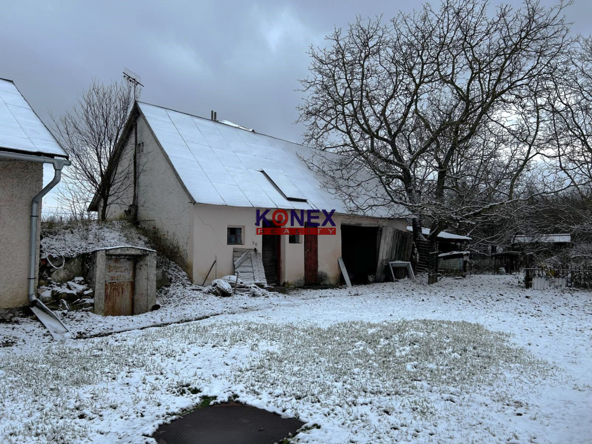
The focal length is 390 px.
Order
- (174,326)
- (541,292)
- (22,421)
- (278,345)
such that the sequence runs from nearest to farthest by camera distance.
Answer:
(22,421) → (278,345) → (174,326) → (541,292)

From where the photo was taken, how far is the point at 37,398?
4117 mm

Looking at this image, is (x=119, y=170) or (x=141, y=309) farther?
(x=119, y=170)

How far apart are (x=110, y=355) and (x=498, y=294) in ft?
38.2

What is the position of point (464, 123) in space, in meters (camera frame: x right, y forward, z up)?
(5.81, 13.55, 3.40)

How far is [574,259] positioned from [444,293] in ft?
16.0

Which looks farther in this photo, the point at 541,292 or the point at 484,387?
the point at 541,292

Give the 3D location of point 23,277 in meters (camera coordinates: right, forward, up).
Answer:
(-5.61, 8.11, -1.15)

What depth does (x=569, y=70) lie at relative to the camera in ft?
40.2

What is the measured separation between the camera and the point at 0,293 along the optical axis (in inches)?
308

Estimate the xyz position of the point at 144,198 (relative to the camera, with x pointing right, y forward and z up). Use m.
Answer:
(-5.38, 14.00, 0.85)

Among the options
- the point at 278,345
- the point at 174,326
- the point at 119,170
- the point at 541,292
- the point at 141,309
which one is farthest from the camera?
the point at 119,170

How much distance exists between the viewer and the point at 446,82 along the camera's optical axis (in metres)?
14.2

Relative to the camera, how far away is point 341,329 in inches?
289

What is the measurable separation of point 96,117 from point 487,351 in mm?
15461

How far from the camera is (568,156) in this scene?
1171 cm

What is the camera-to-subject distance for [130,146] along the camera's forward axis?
49.1 ft

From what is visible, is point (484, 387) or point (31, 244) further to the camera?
point (31, 244)

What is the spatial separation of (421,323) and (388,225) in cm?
1080

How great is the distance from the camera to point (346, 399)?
4.09 metres

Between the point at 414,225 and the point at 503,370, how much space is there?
41.2 ft

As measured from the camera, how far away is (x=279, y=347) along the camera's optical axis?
19.8ft

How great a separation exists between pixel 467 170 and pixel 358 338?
36.1 ft
